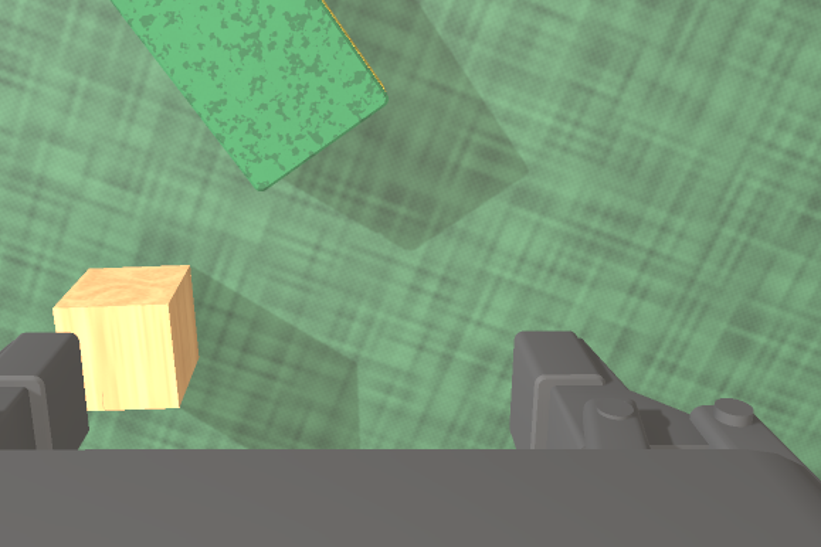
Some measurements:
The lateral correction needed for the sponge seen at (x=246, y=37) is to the left.
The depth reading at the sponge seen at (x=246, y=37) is 258 mm.
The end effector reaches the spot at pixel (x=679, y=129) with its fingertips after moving 135 mm right, 11 mm up and 183 mm forward.
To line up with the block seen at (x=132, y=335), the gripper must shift left.
